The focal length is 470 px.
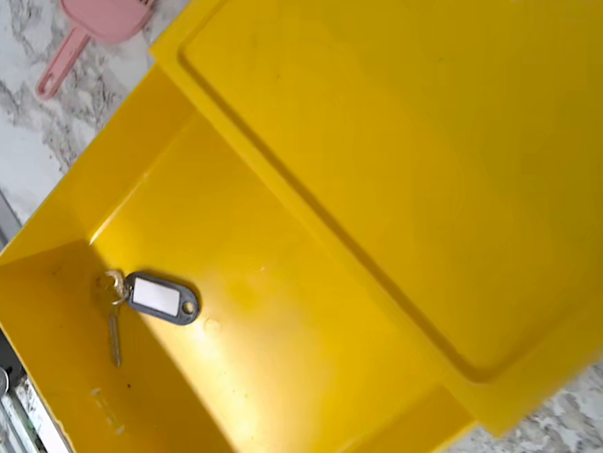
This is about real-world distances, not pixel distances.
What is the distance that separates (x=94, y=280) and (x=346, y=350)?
14.9 cm

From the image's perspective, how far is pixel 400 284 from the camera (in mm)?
177

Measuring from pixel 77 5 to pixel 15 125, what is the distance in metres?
0.14

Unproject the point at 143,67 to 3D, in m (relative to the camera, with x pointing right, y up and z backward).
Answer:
(-0.154, 0.147, -0.437)

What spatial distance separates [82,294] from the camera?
26.3 centimetres

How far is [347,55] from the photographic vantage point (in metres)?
0.19

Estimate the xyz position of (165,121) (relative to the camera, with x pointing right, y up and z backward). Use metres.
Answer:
(-0.075, 0.055, -0.249)

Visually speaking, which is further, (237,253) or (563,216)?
(237,253)

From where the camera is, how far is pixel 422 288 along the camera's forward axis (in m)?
0.18

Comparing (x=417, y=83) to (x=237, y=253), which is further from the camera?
(x=237, y=253)

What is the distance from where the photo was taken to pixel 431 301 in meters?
0.17

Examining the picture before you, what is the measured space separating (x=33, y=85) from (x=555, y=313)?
1.581 ft

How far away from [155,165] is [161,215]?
2.8cm

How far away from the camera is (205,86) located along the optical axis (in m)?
0.19

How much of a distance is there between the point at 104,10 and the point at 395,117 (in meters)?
0.39

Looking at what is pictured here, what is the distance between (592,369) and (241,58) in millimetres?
323

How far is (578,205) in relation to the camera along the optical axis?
17.6cm

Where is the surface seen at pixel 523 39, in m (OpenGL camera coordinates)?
(0.070, 0.058, -0.183)

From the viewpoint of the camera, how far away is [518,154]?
0.18 meters

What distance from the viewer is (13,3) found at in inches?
18.09

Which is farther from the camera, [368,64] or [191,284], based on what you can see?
[191,284]
